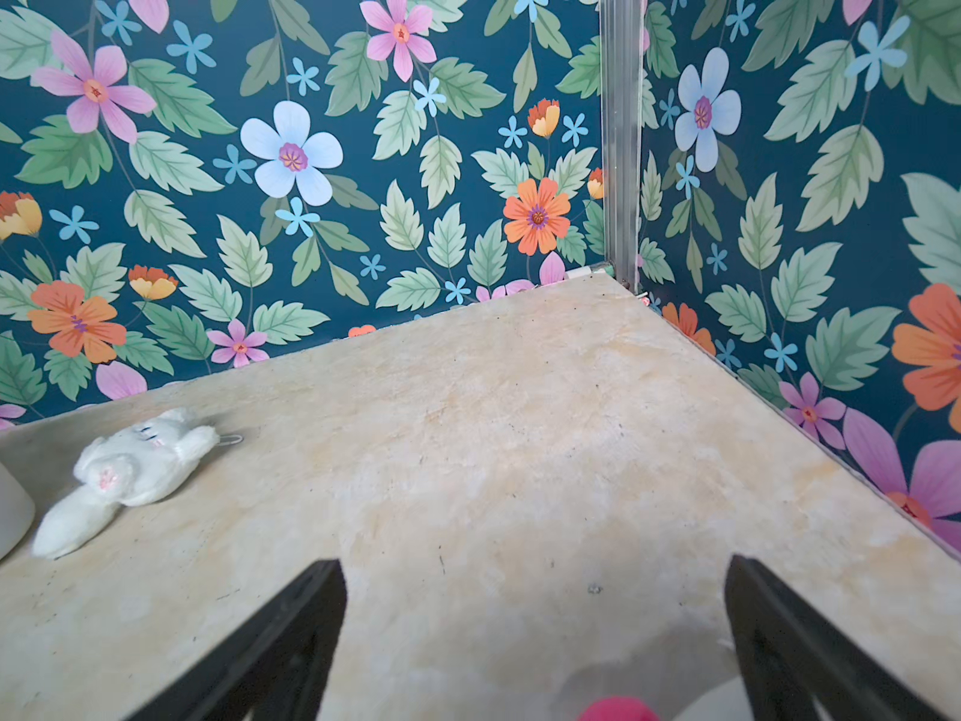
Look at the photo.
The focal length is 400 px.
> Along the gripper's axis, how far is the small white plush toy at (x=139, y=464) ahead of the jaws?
15.6 centimetres.
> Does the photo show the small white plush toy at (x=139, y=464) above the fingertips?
Yes.
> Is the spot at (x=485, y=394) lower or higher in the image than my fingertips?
Higher.
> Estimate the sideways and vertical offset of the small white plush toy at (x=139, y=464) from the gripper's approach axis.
26.9 centimetres to the left and 10.4 centimetres down.
